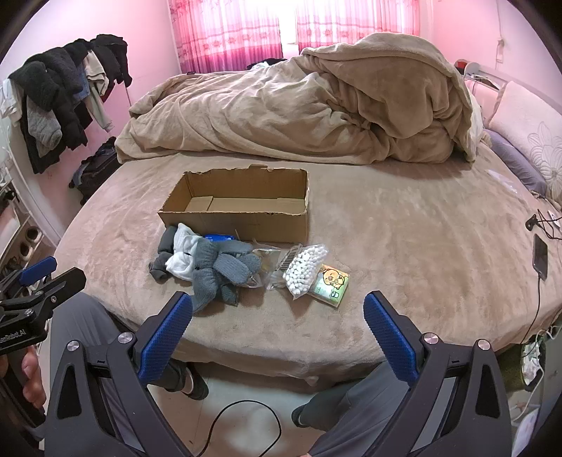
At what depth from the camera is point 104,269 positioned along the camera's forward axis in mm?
344

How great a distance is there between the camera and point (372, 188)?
451mm

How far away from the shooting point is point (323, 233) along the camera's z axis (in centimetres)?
36.8

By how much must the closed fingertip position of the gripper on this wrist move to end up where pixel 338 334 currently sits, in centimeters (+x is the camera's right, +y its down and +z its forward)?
(8.2, 10.5, 13.3)

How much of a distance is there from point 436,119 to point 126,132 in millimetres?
1083

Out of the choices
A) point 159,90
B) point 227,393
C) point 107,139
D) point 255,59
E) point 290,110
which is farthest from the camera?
point 255,59

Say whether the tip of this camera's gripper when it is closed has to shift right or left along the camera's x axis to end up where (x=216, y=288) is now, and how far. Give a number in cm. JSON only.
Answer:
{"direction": "left", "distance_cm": 8.1}

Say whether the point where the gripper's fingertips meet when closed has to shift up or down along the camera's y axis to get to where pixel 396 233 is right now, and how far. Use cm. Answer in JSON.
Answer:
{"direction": "up", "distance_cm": 3.1}

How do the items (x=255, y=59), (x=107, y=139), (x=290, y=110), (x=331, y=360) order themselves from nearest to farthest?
(x=331, y=360) < (x=290, y=110) < (x=107, y=139) < (x=255, y=59)

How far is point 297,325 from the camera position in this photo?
0.276m

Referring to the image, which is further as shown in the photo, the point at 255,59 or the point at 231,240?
the point at 255,59

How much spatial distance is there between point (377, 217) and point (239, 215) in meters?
0.259

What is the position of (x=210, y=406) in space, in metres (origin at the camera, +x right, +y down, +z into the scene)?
(-0.231, 0.602, 0.537)

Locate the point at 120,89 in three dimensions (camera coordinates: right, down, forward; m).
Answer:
(-1.423, -1.278, 1.257)

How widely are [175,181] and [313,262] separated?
17.52 inches

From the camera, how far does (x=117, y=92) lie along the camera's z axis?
1229mm

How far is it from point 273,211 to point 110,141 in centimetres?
188.8

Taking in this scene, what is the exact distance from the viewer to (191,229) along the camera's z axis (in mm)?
352

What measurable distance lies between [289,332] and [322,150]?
435 millimetres

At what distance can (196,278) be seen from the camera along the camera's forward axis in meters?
0.281

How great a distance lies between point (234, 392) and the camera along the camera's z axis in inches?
22.66

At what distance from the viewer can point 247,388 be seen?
58.6 centimetres

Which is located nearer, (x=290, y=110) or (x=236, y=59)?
(x=290, y=110)

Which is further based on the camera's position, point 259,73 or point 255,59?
point 255,59

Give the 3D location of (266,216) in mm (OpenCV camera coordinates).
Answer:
(-16, -21, 314)

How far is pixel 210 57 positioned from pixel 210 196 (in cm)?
277.0

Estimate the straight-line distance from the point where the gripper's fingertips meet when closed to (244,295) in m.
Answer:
0.192
